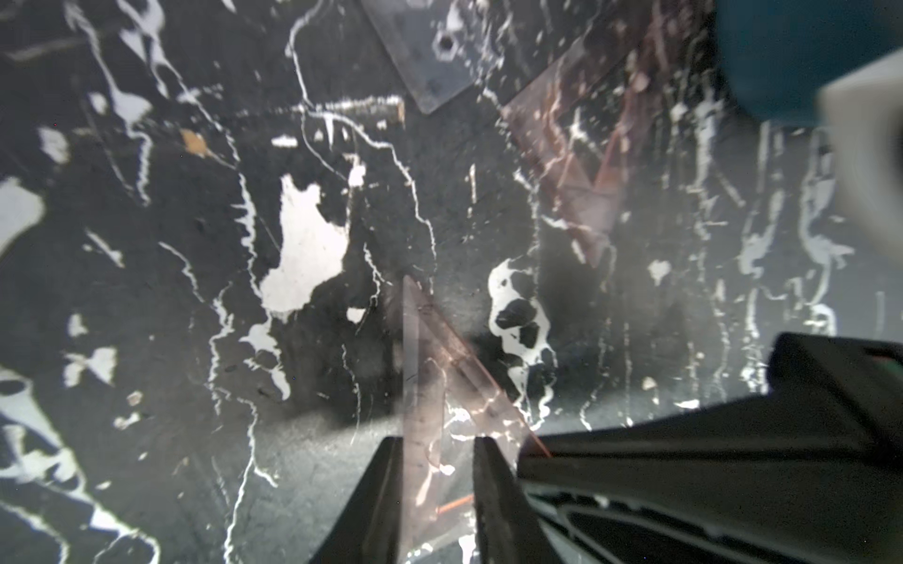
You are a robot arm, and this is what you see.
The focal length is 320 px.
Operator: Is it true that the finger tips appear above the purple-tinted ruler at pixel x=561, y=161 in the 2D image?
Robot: No.
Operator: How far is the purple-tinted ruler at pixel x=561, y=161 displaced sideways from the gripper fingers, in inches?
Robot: Right: 2 inches.
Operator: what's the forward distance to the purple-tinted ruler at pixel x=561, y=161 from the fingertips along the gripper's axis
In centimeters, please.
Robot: 6 centimeters.
